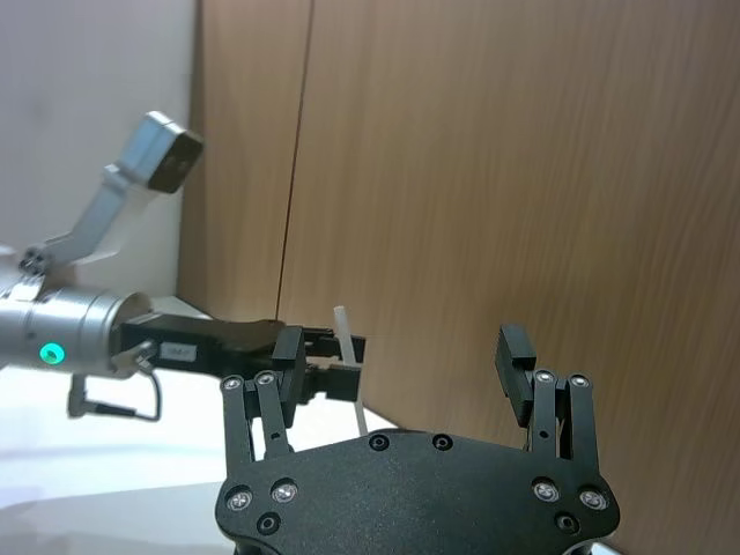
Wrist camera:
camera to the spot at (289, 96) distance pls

Its depth is about 0.826 metres.

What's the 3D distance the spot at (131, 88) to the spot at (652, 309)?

Around 1.157 metres, point to point.

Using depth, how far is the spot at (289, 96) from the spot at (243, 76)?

0.191 metres

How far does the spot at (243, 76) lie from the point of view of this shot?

0.946 metres from the camera.

